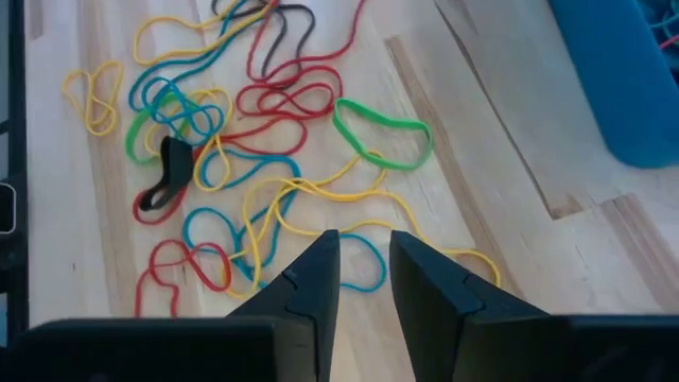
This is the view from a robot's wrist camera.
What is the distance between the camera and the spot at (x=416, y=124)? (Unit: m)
0.223
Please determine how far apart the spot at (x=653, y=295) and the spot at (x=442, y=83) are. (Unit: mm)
162
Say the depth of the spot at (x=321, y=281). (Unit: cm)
7.2
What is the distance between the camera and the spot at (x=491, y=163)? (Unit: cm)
20.7
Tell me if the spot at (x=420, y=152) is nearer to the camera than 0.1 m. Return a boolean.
False
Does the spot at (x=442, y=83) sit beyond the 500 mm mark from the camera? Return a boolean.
False
